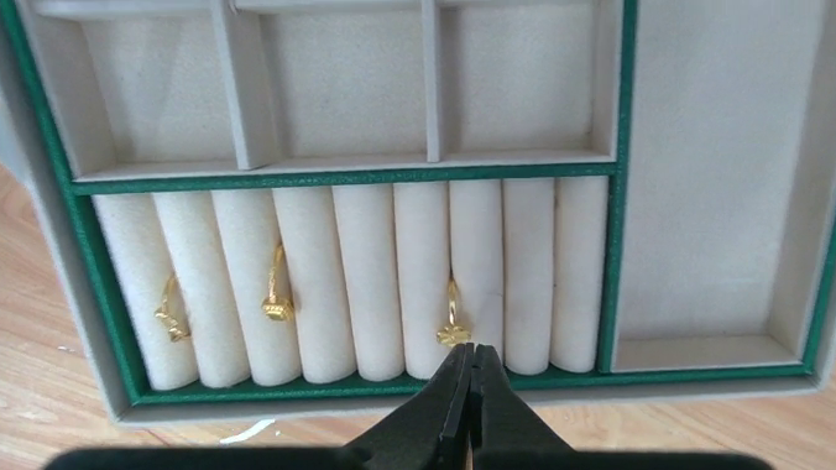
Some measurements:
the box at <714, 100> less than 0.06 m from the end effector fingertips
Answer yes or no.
no
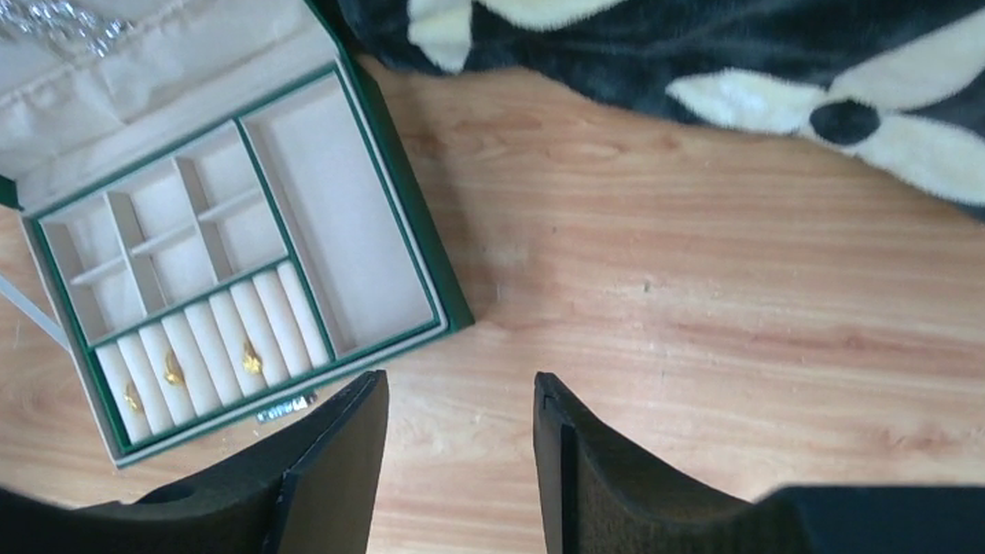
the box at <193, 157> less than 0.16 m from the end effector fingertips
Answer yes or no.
no
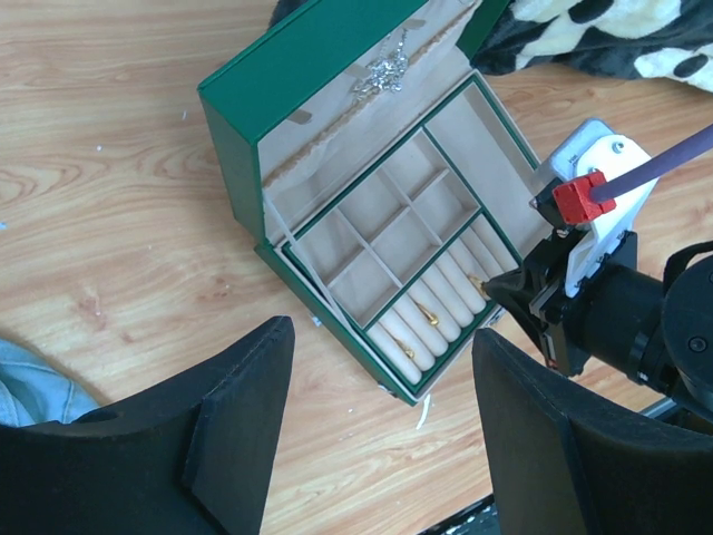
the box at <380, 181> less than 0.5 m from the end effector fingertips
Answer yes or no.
yes
